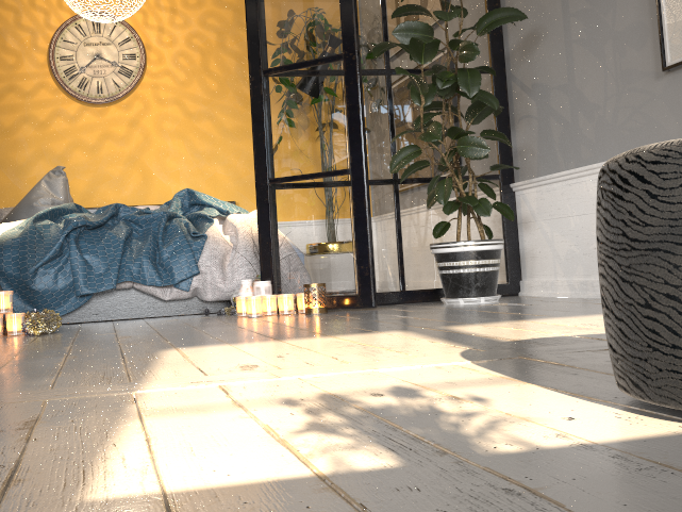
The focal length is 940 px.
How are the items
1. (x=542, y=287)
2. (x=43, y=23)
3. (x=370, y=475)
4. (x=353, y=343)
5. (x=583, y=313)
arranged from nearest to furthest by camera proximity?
1. (x=370, y=475)
2. (x=353, y=343)
3. (x=583, y=313)
4. (x=542, y=287)
5. (x=43, y=23)

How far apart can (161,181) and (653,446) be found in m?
6.49

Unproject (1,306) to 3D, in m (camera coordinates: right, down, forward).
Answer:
(-1.46, 0.21, 4.04)

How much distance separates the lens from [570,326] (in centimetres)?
274

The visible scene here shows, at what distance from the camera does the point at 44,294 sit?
4827mm

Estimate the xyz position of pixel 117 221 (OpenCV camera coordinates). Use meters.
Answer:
(-1.25, -0.19, 5.22)

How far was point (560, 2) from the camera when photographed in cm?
444

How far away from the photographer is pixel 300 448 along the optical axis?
1126 millimetres

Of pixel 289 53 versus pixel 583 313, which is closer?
pixel 583 313

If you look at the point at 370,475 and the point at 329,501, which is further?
the point at 370,475

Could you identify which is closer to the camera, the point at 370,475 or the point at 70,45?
the point at 370,475

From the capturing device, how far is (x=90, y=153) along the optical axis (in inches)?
280

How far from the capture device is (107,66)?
7.11 metres

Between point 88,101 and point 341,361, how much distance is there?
5476 millimetres

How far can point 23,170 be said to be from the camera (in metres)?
6.98

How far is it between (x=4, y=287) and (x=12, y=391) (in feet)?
10.2

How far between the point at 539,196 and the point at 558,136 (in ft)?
1.18

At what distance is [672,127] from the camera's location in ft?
12.0

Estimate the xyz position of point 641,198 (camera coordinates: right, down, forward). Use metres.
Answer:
(0.37, -0.07, 1.15)

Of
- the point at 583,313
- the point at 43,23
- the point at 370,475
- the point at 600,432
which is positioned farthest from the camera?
the point at 43,23

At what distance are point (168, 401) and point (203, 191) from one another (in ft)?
19.0

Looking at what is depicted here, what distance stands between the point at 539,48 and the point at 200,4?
3.53 m

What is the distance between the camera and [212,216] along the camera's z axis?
5286mm
